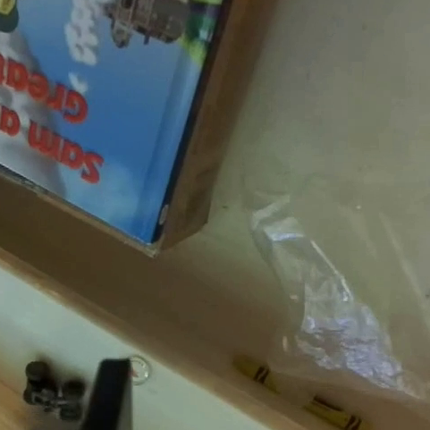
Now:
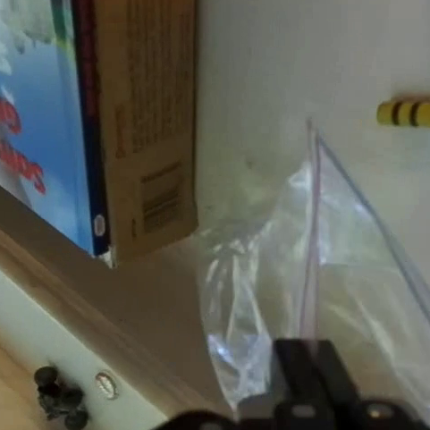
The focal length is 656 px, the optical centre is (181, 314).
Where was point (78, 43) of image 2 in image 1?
[210, 47]
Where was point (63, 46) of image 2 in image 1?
[189, 46]
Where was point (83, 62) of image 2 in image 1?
[207, 63]
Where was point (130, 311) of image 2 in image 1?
[129, 304]
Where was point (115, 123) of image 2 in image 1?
[201, 122]
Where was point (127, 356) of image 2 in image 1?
[153, 342]
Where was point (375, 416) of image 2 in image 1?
on the gripper
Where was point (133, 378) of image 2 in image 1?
[171, 361]
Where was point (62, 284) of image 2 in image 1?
[59, 277]
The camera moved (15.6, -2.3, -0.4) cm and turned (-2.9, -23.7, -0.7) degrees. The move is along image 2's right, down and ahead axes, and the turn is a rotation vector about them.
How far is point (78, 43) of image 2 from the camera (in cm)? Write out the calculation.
Match in image 1: (210, 47)
Lens distortion: small
Without the rotation = (210, 47) rotated by (2.9, 23.7, 0.7) degrees = (513, -25)
Parallax in x = 513 - 78 = 435 px
Pixels from centre = 513 - 181 = 332 px
Depth = (focal length * move right - pixels from centre * move ahead) / parallax = (656 * 15.6 - 332 * (-0.4)) / 435 = (10233.6 - (-132.8)) / 435 = 10366.4 / 435 = 23.8 cm
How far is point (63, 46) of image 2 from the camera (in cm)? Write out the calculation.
Match in image 1: (189, 46)
Lens distortion: small
Without the rotation = (189, 46) rotated by (2.9, 23.7, 0.7) degrees = (487, -22)
Parallax in x = 487 - 63 = 424 px
Pixels from centre = 487 - 181 = 306 px
Depth = (focal length * move right - pixels from centre * move ahead) / parallax = (656 * 15.6 - 306 * (-0.4)) / 424 = (10233.6 - (-122.4)) / 424 = 10356 / 424 = 24.4 cm
